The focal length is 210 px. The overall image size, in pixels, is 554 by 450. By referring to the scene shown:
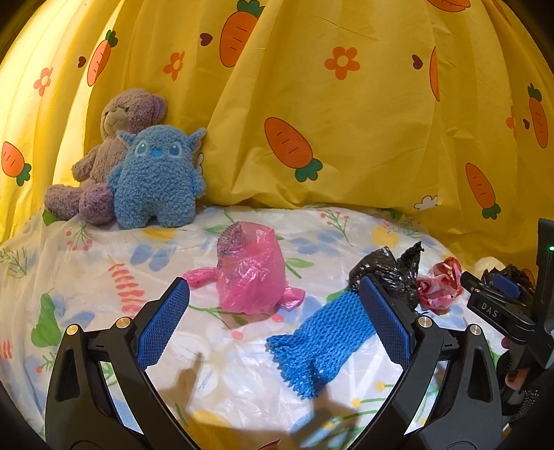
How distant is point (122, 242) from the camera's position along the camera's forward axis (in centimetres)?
27.4

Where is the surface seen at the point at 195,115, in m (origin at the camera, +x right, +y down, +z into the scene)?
(-0.173, -0.233, 0.384)

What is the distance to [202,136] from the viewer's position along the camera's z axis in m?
0.37

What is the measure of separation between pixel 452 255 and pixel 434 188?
166mm

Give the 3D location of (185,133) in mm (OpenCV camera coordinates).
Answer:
(-199, -199, 398)

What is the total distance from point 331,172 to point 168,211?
341 mm

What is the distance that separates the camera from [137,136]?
31.8 centimetres

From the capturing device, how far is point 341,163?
0.42 meters

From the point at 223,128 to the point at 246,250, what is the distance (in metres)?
0.25

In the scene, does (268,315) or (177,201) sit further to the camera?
(177,201)

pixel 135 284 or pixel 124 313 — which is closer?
pixel 124 313

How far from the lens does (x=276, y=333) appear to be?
204 mm

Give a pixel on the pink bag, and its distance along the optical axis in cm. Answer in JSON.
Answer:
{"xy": [251, 273], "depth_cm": 18.8}

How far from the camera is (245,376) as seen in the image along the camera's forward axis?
5.99 inches

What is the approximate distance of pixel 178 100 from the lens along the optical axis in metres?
0.37

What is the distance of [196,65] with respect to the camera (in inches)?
12.40

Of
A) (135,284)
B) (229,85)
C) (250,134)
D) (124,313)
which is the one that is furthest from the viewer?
(250,134)
